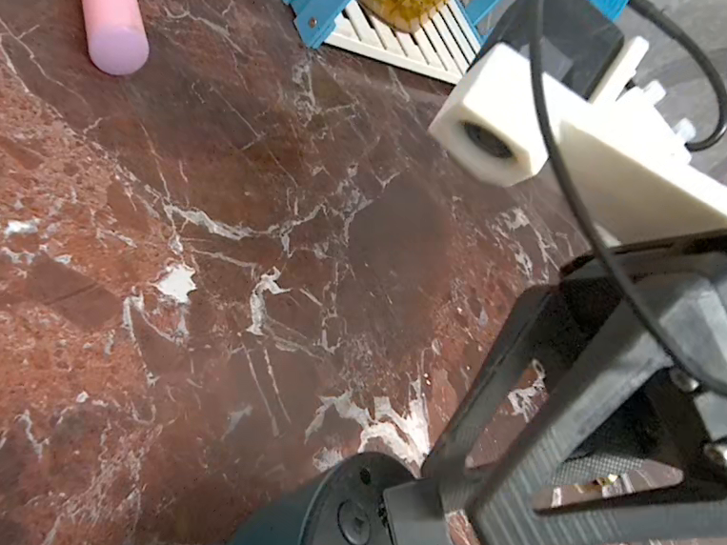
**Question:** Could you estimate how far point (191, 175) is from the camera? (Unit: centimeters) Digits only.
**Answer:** 28.8

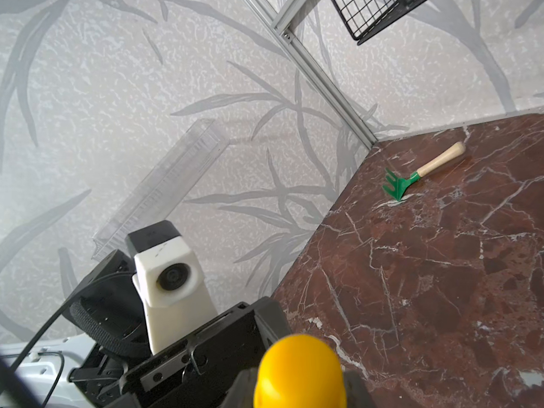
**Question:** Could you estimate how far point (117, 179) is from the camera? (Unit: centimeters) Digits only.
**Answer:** 70.4

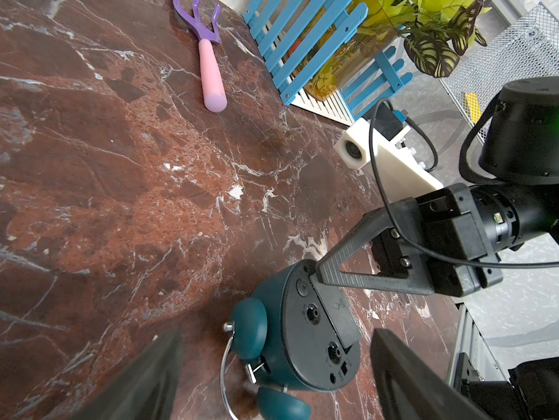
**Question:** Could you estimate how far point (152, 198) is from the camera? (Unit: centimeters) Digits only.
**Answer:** 18.3

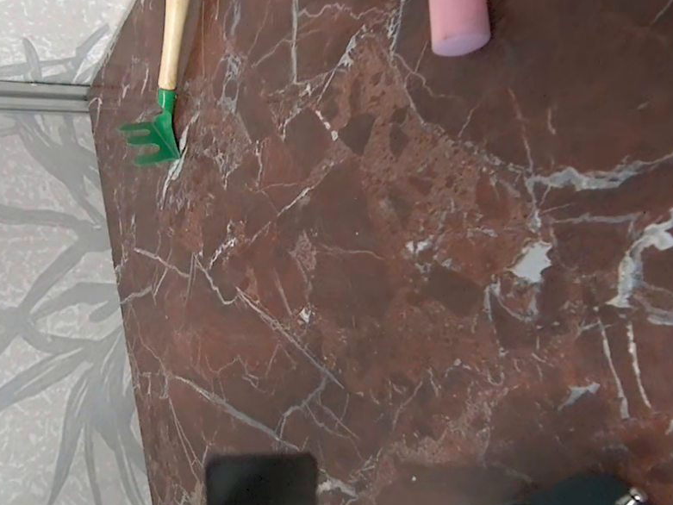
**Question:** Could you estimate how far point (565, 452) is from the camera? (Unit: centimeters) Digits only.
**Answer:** 29.2

